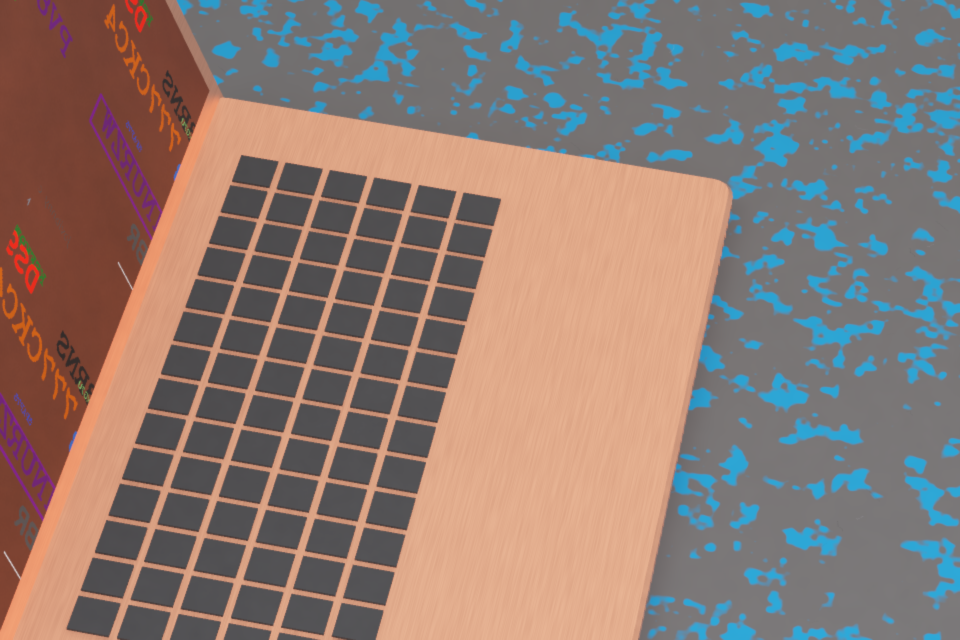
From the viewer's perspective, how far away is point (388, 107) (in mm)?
1478

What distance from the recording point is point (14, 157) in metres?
1.284

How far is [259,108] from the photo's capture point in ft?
4.776

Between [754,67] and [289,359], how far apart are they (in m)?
0.281

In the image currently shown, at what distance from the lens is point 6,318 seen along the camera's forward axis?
126.6 cm

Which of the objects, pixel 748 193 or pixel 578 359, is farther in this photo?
pixel 748 193

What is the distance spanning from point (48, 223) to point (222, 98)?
175 millimetres

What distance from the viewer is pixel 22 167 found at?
128.9 centimetres

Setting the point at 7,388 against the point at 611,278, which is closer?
the point at 7,388

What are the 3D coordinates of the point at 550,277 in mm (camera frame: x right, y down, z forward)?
(29, -17, 1392)

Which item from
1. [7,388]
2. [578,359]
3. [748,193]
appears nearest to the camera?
[7,388]

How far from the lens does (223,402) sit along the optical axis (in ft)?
4.374

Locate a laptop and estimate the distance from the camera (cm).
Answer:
[322, 359], 135.2 cm

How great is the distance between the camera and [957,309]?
1406 mm

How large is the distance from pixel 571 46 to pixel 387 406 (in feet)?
0.809

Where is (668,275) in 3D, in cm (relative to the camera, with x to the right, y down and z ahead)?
(7.7, -1.8, 139.5)

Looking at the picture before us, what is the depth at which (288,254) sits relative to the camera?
139.3 cm

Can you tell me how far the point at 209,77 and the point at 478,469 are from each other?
0.239m
